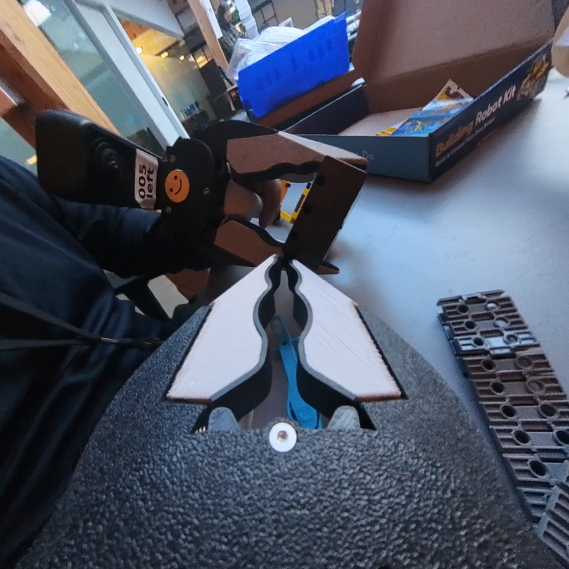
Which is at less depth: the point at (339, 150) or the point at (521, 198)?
point at (339, 150)
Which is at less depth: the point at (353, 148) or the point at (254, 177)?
point at (254, 177)
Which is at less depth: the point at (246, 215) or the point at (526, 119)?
point at (246, 215)
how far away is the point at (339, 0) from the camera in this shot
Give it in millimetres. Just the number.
2399
